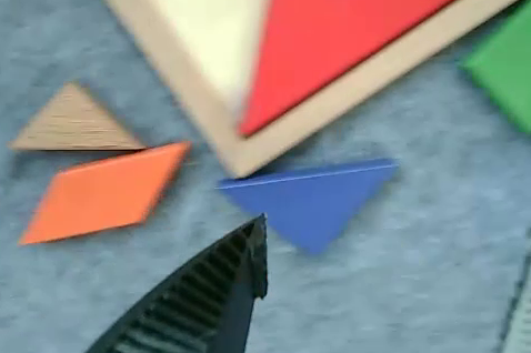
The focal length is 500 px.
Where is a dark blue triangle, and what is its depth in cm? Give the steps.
Position in the image: (311, 204)
Edge pixels: (306, 169), (317, 252)
Apparent size = sqrt((317 - 306)^2 + (252 - 169)^2) = 84 px
Real size ≈ 3.2 cm
Distance = focal length * real size / apparent size = 500 * 3.2 / 84 = 19.0 cm
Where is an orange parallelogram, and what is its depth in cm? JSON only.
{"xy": [106, 192], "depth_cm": 18.5}
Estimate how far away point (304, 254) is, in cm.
19.6
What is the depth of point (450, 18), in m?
0.16
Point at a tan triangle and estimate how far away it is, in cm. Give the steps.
Position in the image: (76, 120)
Edge pixels: (78, 84), (78, 150)
Apparent size = 150 - 84 = 66 px
Real size ≈ 2.3 cm
Distance = focal length * real size / apparent size = 500 * 2.3 / 66 = 17.4 cm
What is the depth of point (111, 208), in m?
0.19
